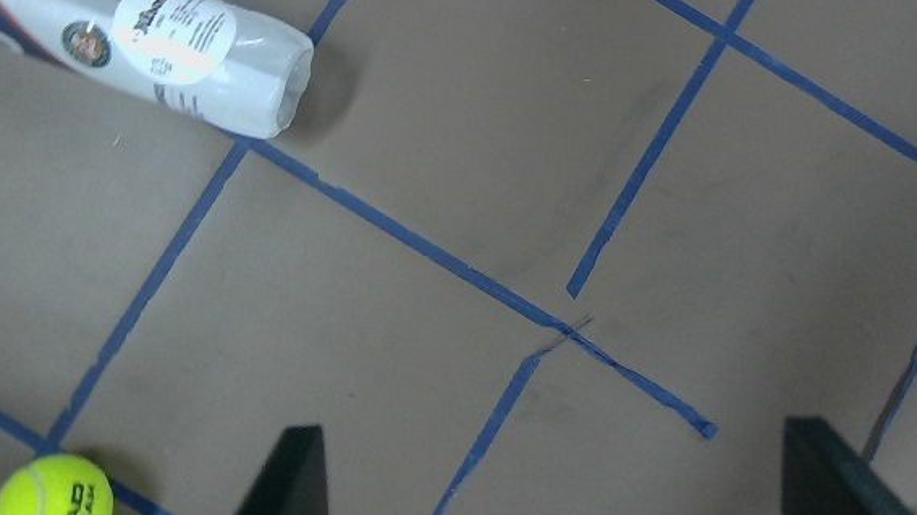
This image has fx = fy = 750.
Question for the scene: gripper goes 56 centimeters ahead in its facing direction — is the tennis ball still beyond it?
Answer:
No.
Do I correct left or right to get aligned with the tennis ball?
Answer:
I'm going with left.
